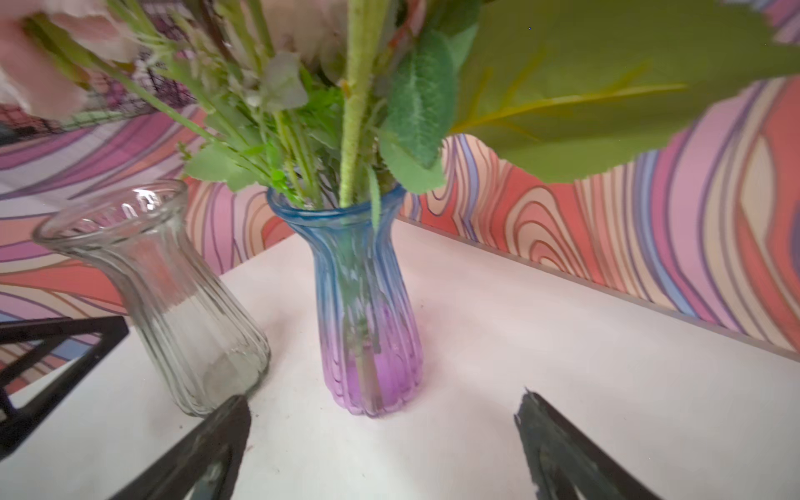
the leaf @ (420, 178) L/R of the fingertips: right
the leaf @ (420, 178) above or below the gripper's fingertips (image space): above
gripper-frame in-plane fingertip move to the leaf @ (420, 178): right 1.7 centimeters, up 6.0 centimeters
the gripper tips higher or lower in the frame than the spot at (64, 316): lower
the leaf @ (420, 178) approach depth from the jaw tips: 5.3 centimeters
